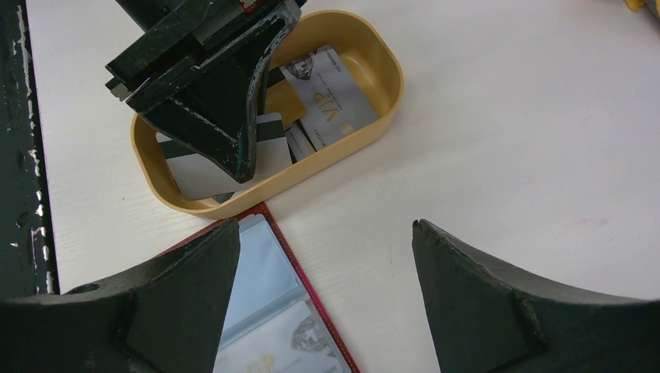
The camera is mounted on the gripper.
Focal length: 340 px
Is pixel column 82, row 187 set back farther from the camera than pixel column 246, row 30? Answer yes or no.

yes

depth of pixel column 309, row 61
Tell me briefly.

Maybe 27.5 cm.

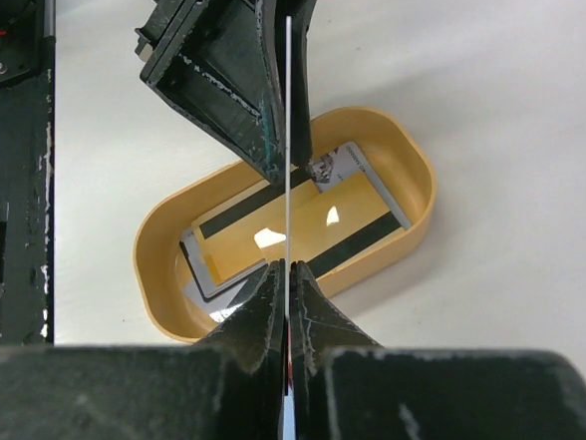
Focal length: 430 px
Is pixel column 68, row 310 set back farther from the camera than pixel column 537, row 310? Answer yes or no.

yes

depth of pixel column 130, row 11
Tell me briefly.

Maybe 43.8 cm.

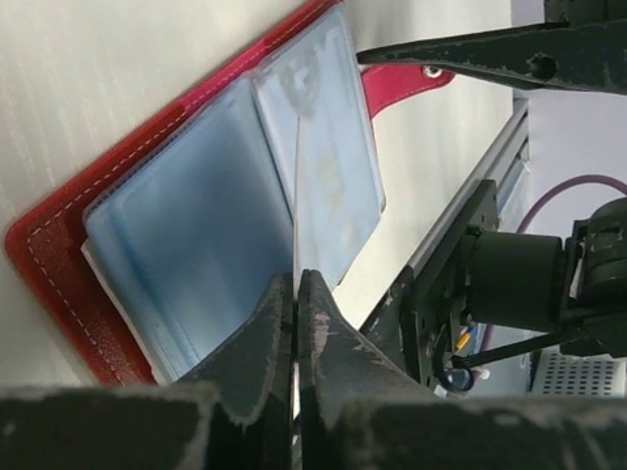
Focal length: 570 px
Is pixel column 132, row 30 set back farther from the camera than pixel column 420, row 76? Answer yes or no.

no

depth of pixel column 567, row 32
Tell me briefly.

Maybe 17.0 cm.

